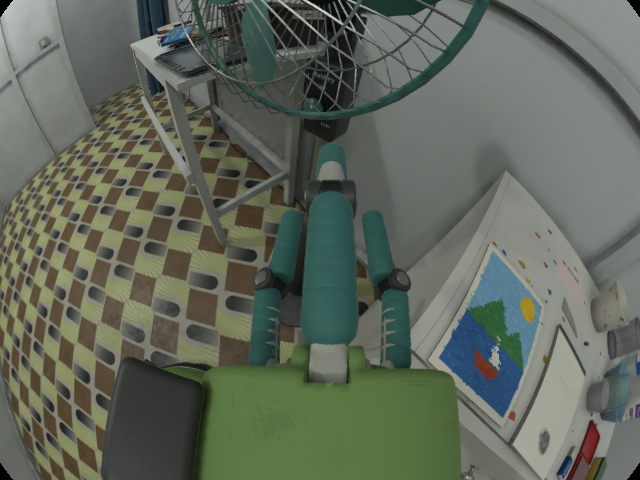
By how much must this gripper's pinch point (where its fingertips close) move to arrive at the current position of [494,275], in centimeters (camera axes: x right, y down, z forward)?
(22.3, 6.3, 11.6)

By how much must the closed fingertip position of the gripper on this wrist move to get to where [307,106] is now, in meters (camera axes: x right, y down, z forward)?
(-0.024, -0.169, 0.158)

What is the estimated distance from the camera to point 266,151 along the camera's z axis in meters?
1.127

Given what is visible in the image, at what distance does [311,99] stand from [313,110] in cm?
1.6

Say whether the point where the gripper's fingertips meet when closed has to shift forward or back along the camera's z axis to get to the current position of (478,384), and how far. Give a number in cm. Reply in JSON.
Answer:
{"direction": "forward", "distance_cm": 4.4}

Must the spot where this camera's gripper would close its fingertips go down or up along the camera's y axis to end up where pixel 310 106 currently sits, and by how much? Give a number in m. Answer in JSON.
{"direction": "up", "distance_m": 0.166}

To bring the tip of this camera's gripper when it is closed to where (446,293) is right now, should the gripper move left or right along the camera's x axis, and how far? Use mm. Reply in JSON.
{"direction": "right", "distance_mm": 134}

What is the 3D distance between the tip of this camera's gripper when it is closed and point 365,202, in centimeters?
82.7

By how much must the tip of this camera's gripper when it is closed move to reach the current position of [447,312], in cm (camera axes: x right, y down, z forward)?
(13.1, 9.5, 8.8)

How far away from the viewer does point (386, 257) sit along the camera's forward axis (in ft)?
0.389

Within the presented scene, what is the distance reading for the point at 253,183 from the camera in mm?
1316

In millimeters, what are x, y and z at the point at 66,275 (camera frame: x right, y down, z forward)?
(-1545, 216, 815)

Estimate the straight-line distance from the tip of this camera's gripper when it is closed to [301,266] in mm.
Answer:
648

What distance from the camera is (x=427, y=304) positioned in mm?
232

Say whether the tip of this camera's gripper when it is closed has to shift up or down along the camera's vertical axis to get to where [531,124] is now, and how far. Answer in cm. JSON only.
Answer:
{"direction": "up", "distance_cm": 23.7}

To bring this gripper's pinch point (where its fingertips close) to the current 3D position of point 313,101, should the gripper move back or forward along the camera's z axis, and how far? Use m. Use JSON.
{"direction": "forward", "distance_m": 0.147}

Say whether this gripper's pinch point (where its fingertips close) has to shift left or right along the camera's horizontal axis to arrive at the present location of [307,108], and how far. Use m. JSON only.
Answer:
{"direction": "left", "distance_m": 0.024}

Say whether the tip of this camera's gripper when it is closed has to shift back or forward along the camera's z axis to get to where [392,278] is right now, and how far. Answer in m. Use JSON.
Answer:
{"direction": "back", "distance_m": 0.022}

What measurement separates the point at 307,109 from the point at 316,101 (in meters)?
0.021

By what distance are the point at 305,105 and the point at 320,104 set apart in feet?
0.078
